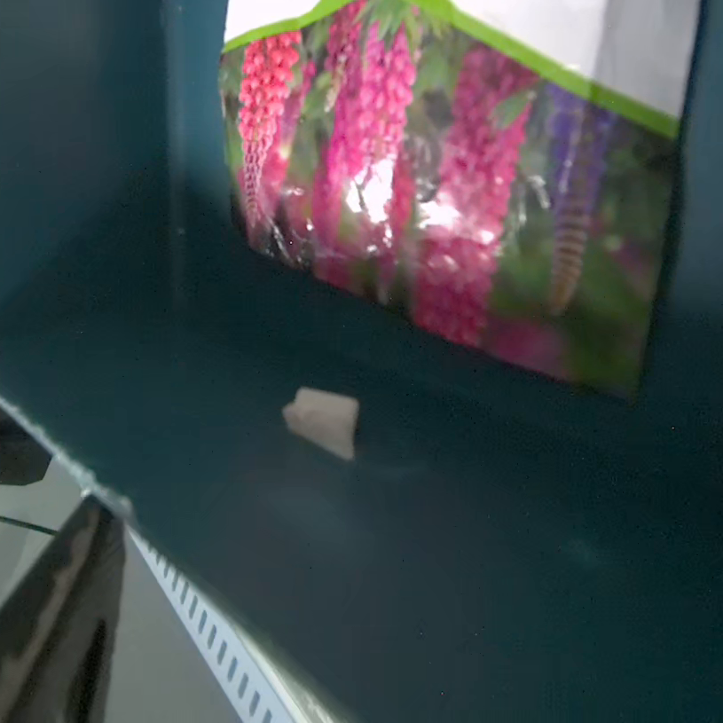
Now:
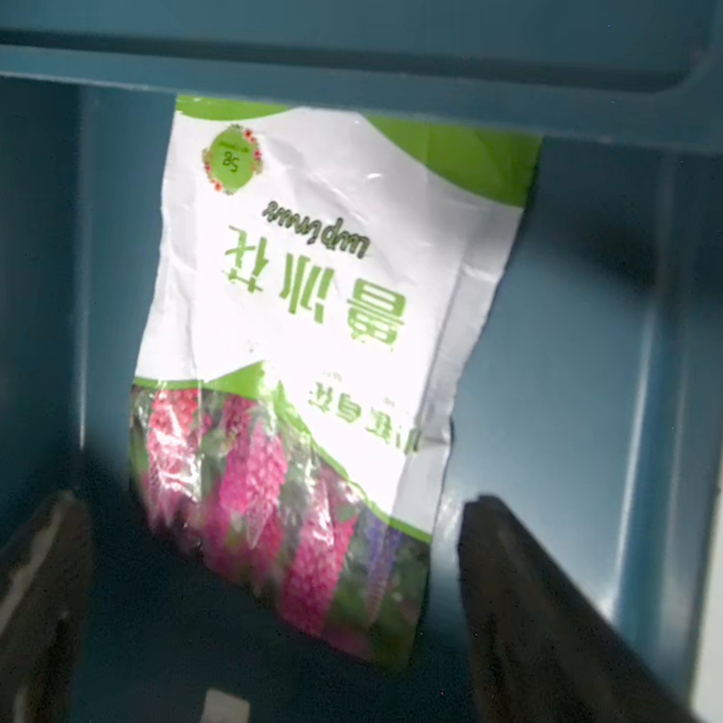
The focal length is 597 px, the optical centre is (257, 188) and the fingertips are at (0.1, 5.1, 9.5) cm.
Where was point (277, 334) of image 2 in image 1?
out of view
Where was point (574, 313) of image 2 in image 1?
out of view
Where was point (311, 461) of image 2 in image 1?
[452, 48]
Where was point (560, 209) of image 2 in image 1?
out of view
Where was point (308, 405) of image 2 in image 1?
out of view
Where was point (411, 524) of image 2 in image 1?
[635, 99]
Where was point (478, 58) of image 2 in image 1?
out of view
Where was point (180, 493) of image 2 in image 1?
[282, 187]
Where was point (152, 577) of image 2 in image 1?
[248, 305]
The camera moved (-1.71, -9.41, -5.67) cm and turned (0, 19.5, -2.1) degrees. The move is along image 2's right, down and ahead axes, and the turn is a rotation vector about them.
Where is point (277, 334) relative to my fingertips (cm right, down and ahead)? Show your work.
Match in image 1: out of view, so can't triangulate
Estimated depth ≈ 17.1 cm
Right of the camera ≈ 0.6 cm
Down from the camera ≈ 3.9 cm
Offset = (right, down, depth) - fingertips = (0.6, 3.9, 17.1) - (0.1, 5.1, 9.5) = (0.5, -1.2, 7.6) cm
Would the fingertips close on that exact spot? no
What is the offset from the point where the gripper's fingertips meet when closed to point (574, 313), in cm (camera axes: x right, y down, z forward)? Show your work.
Match in image 1: out of view, so can't triangulate
Estimated depth ≈ 14.2 cm
Right of the camera ≈ 7.5 cm
Down from the camera ≈ 2.8 cm
Offset = (right, down, depth) - fingertips = (7.5, 2.8, 14.2) - (0.1, 5.1, 9.5) = (7.4, -2.3, 4.7) cm
Would the fingertips close on that exact spot? no
